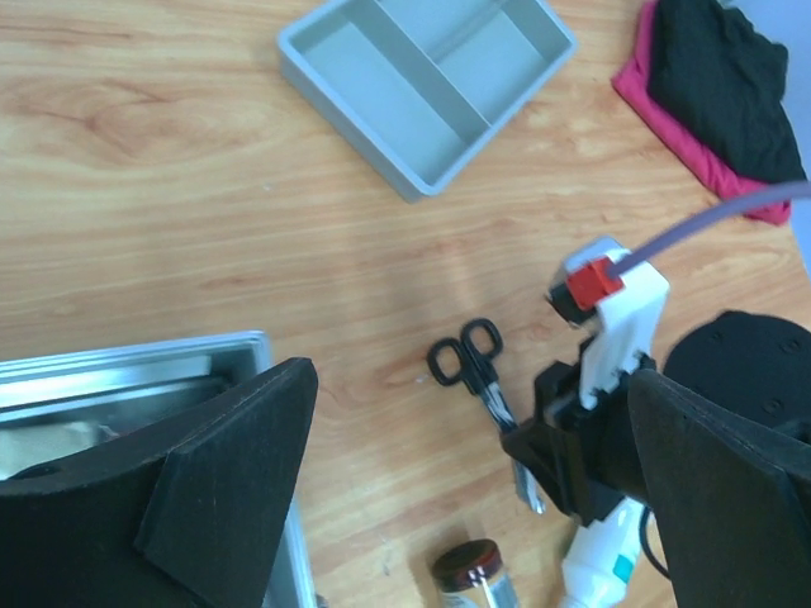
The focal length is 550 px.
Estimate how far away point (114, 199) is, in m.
0.313
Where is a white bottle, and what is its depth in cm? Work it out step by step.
Position in the image: (606, 545)
Edges: (569, 551), (638, 555)
Apparent span = √((638 − 569)² + (555 − 551)²) = 69 px
Real span ≈ 4.8 cm
Distance = focal length × real span ÷ apparent span = 550 × 4.8 ÷ 69 = 38.3 cm
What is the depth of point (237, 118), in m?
0.359
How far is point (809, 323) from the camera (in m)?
0.630
